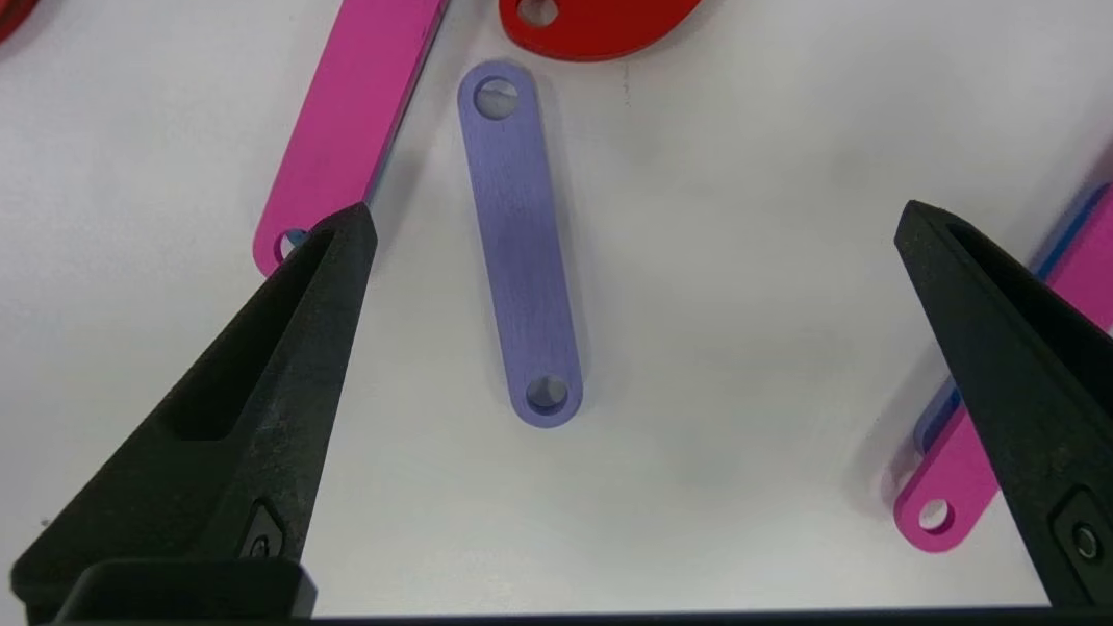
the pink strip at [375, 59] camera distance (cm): 15
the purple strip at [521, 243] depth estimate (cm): 16
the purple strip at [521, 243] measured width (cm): 2
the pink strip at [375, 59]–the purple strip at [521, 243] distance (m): 0.05
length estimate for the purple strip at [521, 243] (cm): 9
